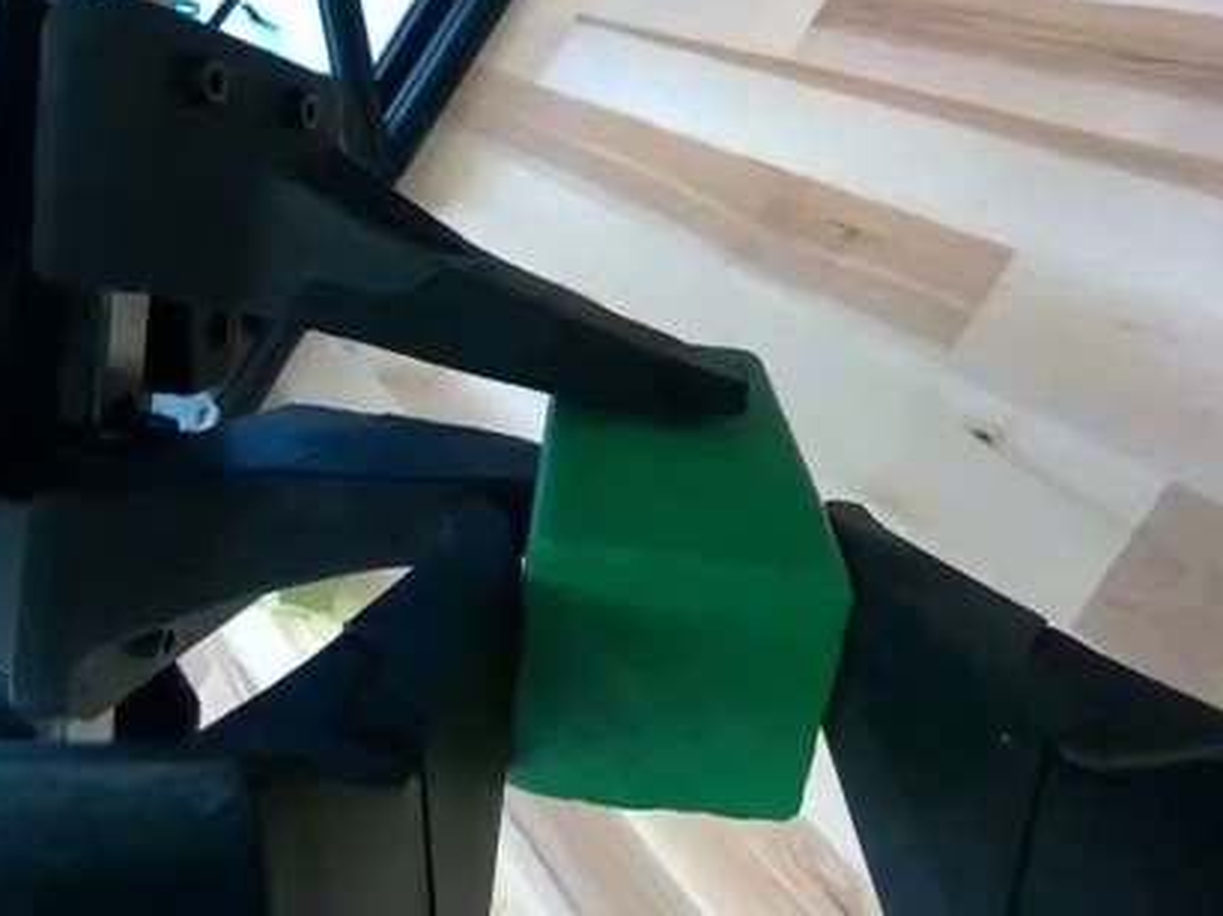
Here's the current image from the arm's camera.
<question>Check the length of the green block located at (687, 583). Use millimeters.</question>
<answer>40 mm.</answer>
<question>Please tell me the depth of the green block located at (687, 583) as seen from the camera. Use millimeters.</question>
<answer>87 mm.</answer>
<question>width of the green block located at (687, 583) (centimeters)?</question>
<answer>3 cm.</answer>
